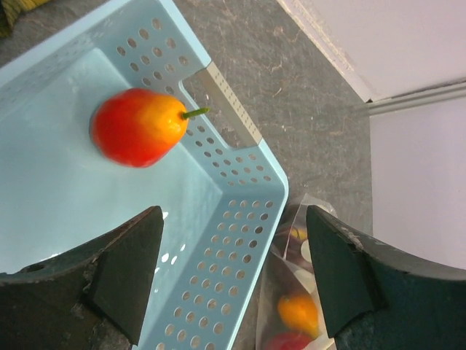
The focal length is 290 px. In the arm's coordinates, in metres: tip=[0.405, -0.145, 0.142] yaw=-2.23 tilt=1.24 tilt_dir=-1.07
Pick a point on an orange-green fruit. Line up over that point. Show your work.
Orange-green fruit: at (298, 313)
Going straight down, the gripper lands at: (116, 216)
Error right in the picture ≈ 0.235 m
Error up in the picture ≈ -0.122 m
Picture right, in the arm's axes = (cos(yaw), sin(yaw)) = (cos(-2.23), sin(-2.23)) = (-0.612, -0.790)
Picture up, in the arm's axes = (-sin(yaw), cos(yaw)) = (0.790, -0.612)
Move = error right * picture right + error up * picture up = 0.235 * (-0.612, -0.790) + (-0.122) * (0.790, -0.612) = (-0.240, -0.111) m
New position = tip + move = (0.405, -0.145) + (-0.240, -0.111) = (0.165, -0.256) m
Distance to move = sqrt((-0.240)^2 + (-0.111)^2) = 0.264 m
Lined up to begin with (within 0.02 m)? 0.264 >= 0.02, so no
